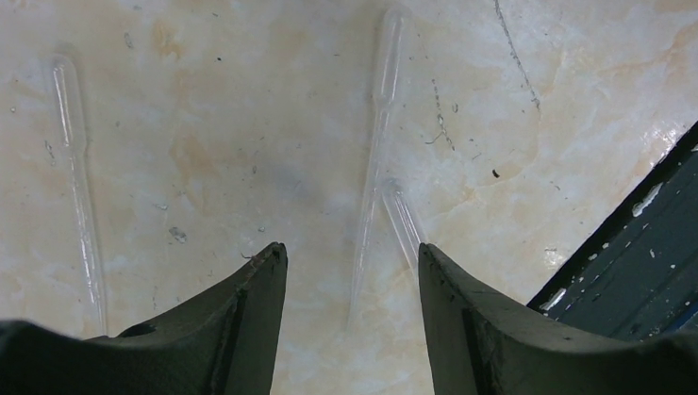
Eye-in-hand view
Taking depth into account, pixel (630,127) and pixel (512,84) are 2.3 inches apart.
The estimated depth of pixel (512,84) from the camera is 6.8 inches.
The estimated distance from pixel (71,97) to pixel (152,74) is 1.4 inches.
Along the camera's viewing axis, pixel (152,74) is 6.6 inches out.
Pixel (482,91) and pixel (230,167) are 4.5 inches apart.
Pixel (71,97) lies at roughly 6.7 inches from the camera.
